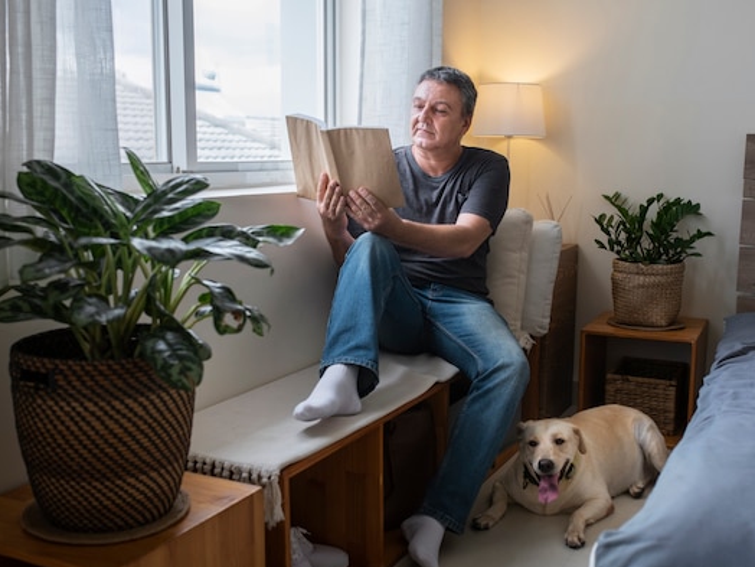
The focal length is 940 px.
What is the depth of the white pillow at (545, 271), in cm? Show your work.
Edges: (548, 219), (536, 337)
Actual span ≈ 37.5 cm
Span in pixels = √((548 − 536)² + (337 − 219)²) = 119 px
Distance = focal length × actual span ÷ span in pixels = 940 × 37.5 ÷ 119 = 296.2 cm
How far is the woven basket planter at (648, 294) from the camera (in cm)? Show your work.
Edges: (611, 294), (682, 294)
Actual span ≈ 24.5 cm
Span in pixels = 682 − 611 = 71 px
Distance = focal length × actual span ÷ span in pixels = 940 × 24.5 ÷ 71 = 324.4 cm
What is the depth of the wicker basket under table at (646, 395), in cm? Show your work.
Edges: (604, 396), (688, 396)
Actual span ≈ 29.2 cm
Span in pixels = 688 − 604 = 84 px
Distance = focal length × actual span ÷ span in pixels = 940 × 29.2 ÷ 84 = 326.8 cm
